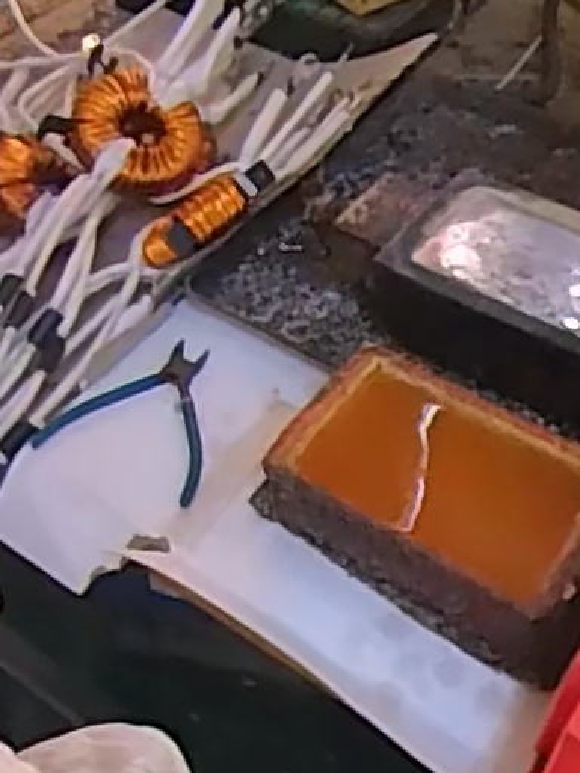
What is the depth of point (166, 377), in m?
0.782
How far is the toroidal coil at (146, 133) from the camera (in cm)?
92.5
